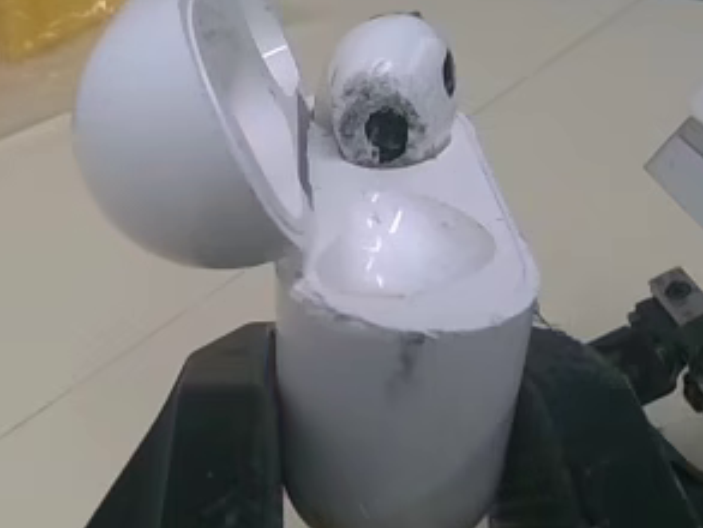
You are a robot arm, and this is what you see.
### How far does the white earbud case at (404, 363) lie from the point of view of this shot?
From where the picture was taken, the white earbud case at (404, 363) is about 7 centimetres away.

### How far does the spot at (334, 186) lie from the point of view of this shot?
From where the picture was taken, the spot at (334, 186) is about 8 centimetres away.

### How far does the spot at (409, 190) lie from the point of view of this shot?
From where the picture was taken, the spot at (409, 190) is about 8 centimetres away.

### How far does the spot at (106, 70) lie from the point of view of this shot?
From where the picture was taken, the spot at (106, 70) is about 7 centimetres away.

